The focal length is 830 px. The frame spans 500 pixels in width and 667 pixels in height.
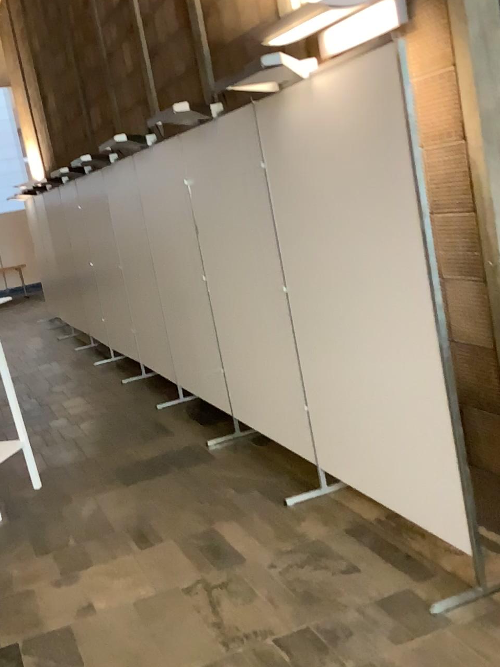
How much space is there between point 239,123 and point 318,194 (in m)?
0.81

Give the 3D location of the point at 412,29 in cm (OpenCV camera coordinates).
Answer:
(58, -109, 296)

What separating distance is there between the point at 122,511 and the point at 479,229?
2440mm

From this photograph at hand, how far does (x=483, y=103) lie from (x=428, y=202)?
0.45 metres

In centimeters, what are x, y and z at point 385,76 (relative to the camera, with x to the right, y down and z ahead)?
(48, -91, 292)

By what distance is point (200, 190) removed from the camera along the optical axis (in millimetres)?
4713

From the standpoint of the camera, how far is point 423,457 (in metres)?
3.15

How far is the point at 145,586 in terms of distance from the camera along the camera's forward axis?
3489mm

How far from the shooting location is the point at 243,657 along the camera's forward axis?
9.37 feet

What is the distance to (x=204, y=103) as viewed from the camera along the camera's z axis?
13.6 feet

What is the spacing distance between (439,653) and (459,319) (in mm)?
1171

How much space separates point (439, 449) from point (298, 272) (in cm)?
110

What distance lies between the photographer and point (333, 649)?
2.81 m

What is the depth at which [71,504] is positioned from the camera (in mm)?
4597

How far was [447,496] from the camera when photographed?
10.0ft

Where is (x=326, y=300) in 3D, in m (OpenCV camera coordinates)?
(0.33, -0.14, 3.57)

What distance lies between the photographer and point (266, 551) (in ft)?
11.9
